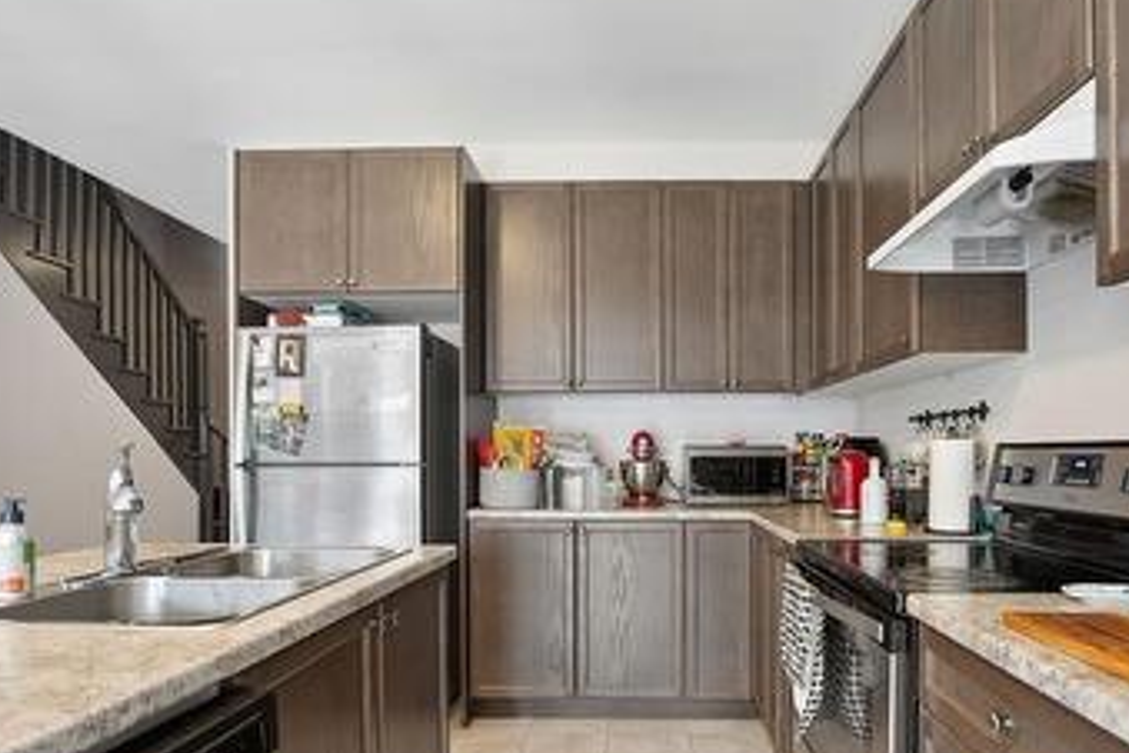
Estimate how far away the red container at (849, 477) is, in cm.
291.8
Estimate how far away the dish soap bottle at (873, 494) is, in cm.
254.0
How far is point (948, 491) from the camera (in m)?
2.139
